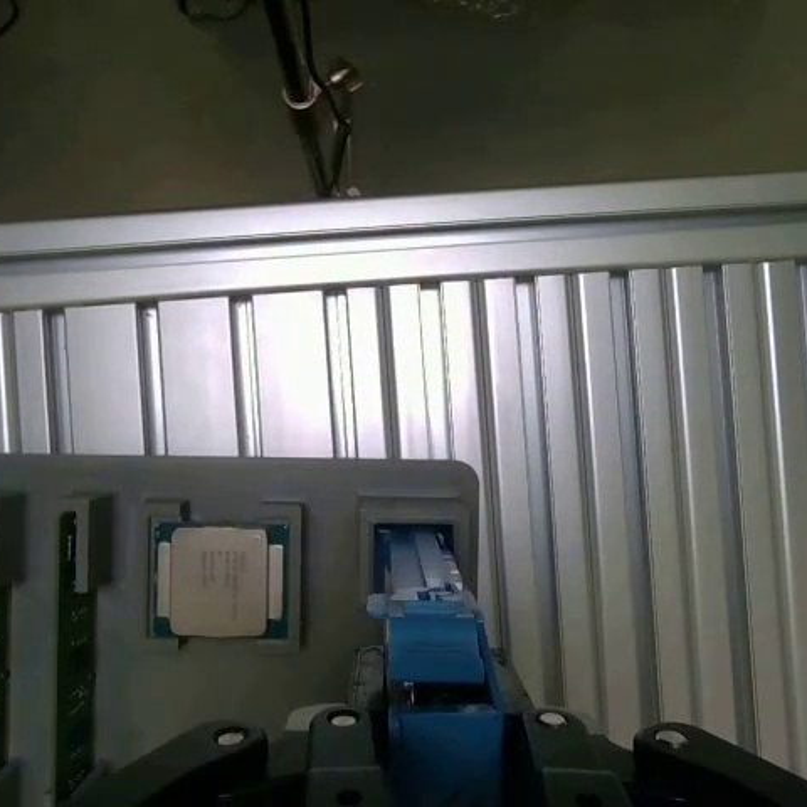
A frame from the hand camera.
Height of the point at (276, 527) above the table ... 2.0 cm
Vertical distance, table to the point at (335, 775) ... 19.3 cm
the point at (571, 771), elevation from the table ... 19.2 cm
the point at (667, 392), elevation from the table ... 0.0 cm
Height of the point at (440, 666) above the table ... 16.6 cm
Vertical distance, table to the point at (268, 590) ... 2.3 cm
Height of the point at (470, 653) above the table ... 16.5 cm
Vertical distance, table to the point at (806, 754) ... 0.0 cm
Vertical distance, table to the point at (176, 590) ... 2.5 cm
